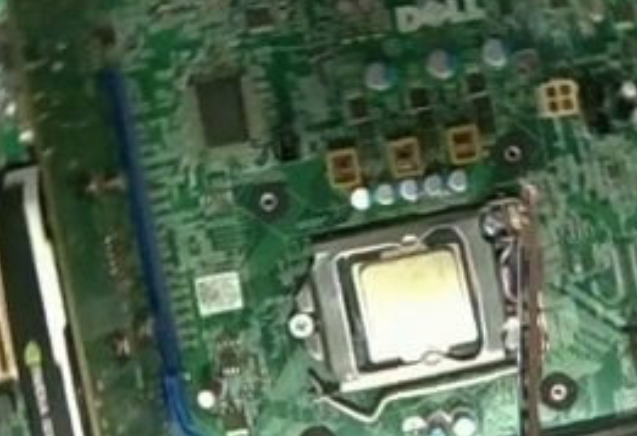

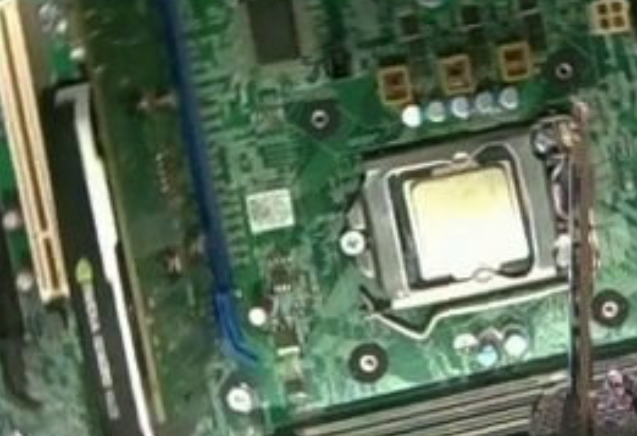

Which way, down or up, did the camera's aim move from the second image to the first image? up
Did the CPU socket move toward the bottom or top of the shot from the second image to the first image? bottom
